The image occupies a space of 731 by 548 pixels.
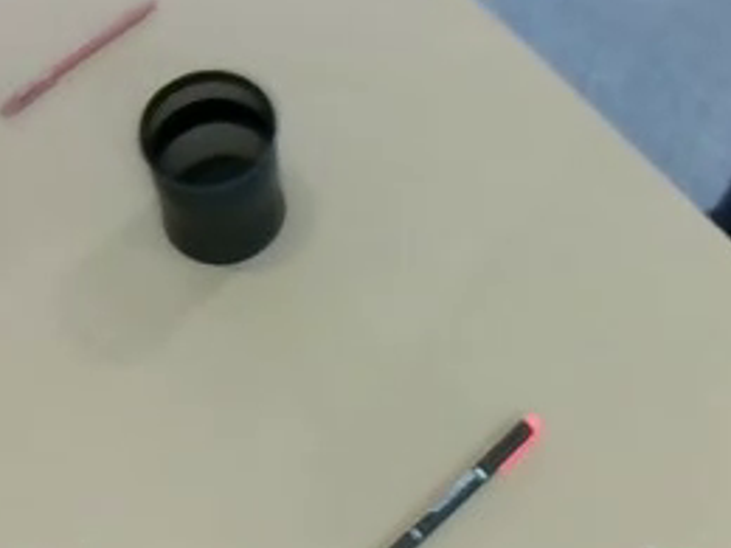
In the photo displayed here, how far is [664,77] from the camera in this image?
1887mm

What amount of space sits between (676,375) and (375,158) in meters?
0.246

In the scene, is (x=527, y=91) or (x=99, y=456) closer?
(x=99, y=456)

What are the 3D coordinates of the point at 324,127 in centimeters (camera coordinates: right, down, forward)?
(-2.8, -10.1, 70.1)

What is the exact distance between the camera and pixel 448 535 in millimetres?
584

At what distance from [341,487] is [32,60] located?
1.285 feet

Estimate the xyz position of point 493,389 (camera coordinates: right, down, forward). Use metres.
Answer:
(0.079, 0.070, 0.622)

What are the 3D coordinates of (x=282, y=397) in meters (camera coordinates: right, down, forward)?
(-0.050, 0.075, 0.618)

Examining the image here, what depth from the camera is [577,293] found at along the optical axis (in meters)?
0.649

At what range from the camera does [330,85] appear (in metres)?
0.716

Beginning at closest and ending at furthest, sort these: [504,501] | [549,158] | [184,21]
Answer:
[504,501]
[549,158]
[184,21]

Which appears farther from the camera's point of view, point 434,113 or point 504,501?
point 434,113

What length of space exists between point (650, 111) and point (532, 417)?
4.491 feet

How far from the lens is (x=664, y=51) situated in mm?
1912

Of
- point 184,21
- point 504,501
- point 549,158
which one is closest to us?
point 504,501

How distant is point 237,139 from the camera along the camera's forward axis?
25.28 inches

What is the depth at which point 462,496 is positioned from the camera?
584mm

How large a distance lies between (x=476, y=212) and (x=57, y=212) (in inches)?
11.08

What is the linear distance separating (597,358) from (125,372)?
0.969 feet

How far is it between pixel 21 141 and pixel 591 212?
0.400 meters

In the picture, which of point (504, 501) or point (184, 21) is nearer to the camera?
point (504, 501)

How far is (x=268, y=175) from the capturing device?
1.968ft

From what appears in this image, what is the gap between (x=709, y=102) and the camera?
1.864 meters
